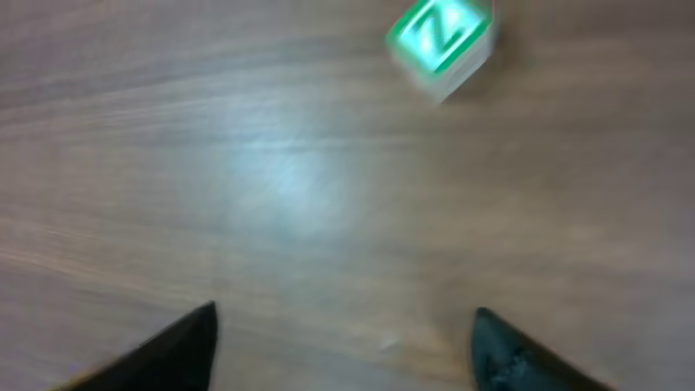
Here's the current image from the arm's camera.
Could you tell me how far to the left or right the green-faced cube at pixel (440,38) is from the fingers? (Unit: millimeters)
right by 38

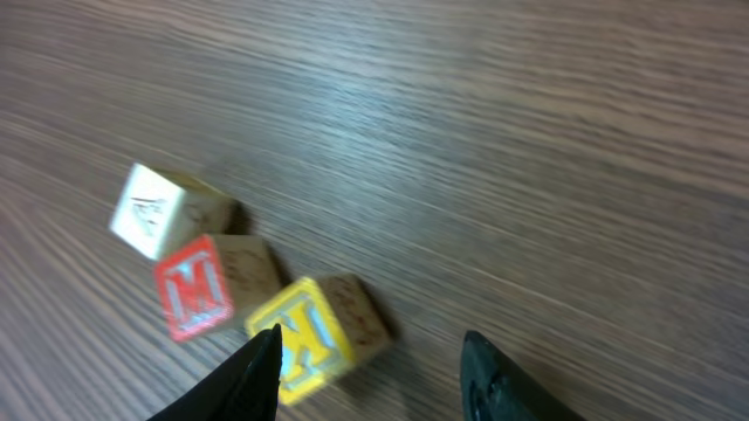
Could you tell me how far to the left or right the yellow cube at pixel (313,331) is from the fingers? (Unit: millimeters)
left by 17

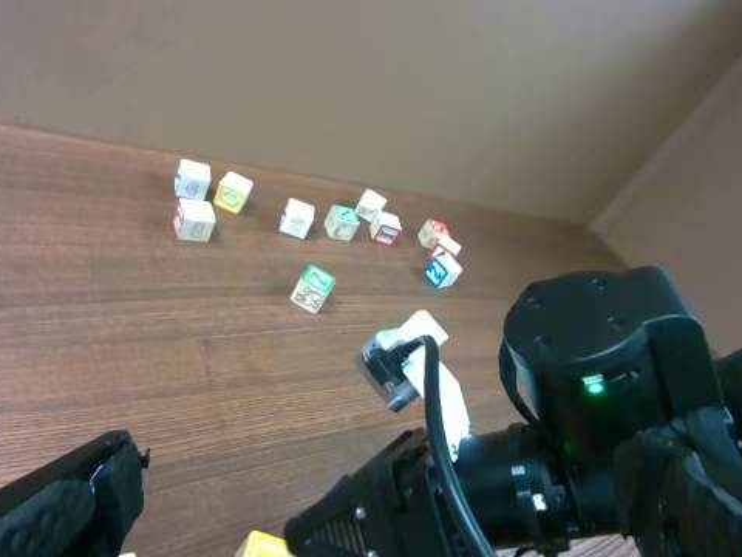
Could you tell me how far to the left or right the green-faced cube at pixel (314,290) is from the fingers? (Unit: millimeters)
left by 69

